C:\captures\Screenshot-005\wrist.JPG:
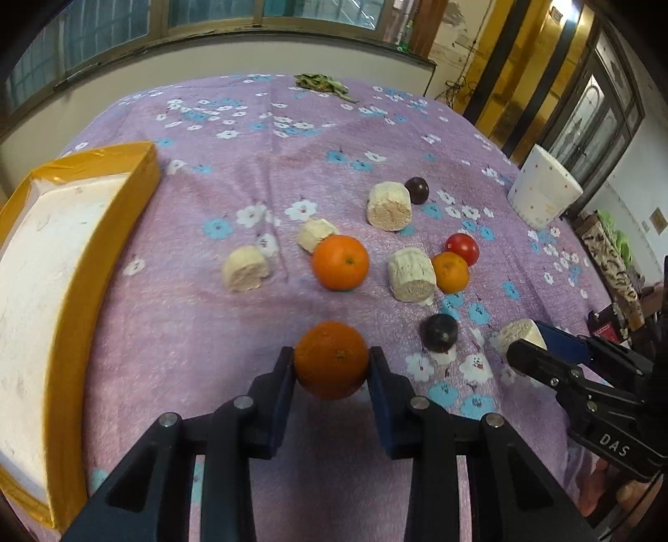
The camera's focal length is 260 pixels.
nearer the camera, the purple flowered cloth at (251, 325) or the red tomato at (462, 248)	The purple flowered cloth
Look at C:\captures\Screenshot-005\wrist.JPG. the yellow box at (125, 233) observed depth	148 mm
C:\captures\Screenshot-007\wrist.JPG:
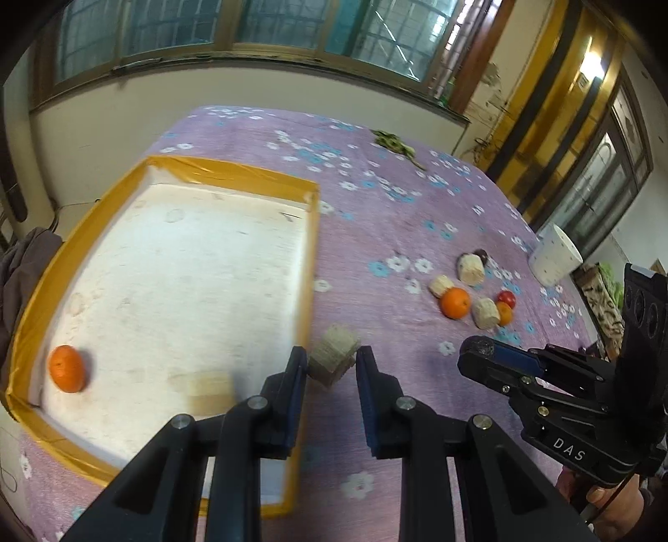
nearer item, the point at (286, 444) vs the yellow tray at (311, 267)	The point at (286, 444)
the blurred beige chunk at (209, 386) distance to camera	134 mm
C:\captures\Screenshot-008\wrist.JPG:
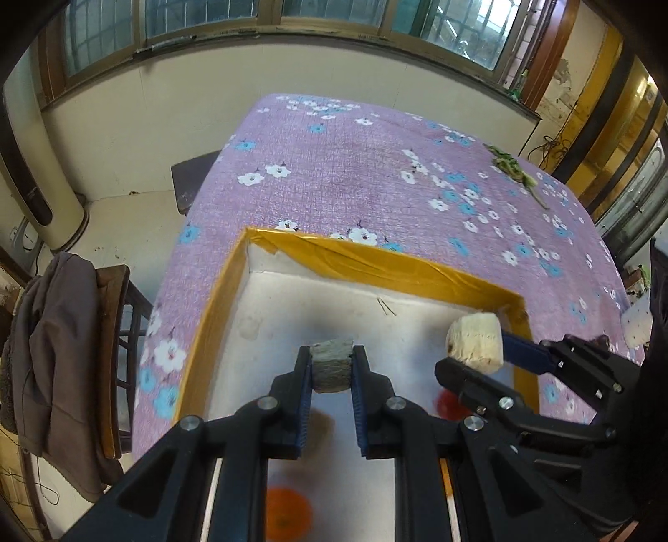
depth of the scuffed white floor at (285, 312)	173 mm
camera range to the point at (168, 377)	138 mm
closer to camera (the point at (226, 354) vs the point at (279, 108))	The point at (226, 354)
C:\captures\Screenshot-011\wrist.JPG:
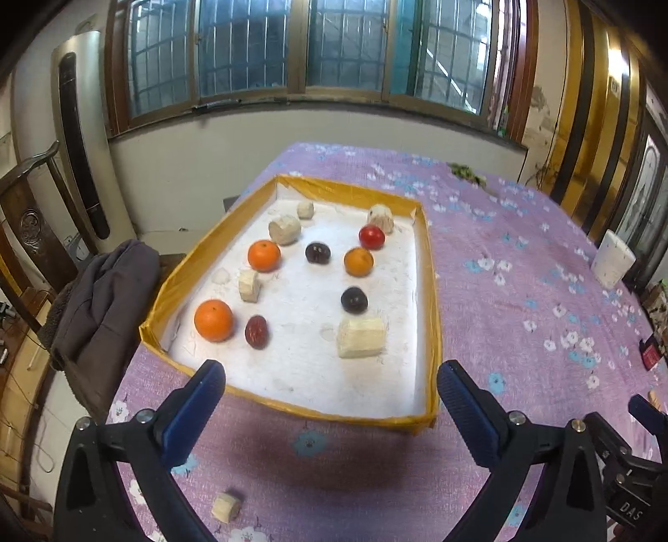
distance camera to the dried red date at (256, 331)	199 mm
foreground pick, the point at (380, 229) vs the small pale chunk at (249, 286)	The small pale chunk at (249, 286)
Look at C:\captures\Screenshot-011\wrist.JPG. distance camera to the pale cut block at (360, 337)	192 mm
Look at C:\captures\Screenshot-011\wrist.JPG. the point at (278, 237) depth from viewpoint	295 mm
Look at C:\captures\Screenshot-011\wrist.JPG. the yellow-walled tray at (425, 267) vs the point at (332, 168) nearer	The yellow-walled tray at (425, 267)
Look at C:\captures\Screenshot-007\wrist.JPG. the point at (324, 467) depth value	148 mm
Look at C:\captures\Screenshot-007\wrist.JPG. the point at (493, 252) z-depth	388 mm
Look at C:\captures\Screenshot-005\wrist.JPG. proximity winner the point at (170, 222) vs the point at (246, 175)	The point at (170, 222)
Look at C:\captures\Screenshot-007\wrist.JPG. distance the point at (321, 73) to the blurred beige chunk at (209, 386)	1295 mm
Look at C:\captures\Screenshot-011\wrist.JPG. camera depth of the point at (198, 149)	1219 mm
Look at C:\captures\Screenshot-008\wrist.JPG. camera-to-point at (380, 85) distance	808 mm
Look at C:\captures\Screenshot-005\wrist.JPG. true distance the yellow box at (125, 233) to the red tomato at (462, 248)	266 mm
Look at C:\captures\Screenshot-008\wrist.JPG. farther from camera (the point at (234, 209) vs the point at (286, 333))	The point at (234, 209)
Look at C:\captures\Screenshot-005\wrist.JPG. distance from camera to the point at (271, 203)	197 mm
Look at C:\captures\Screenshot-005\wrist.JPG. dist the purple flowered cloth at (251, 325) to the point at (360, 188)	162 mm
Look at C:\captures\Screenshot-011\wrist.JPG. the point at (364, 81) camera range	1075 mm
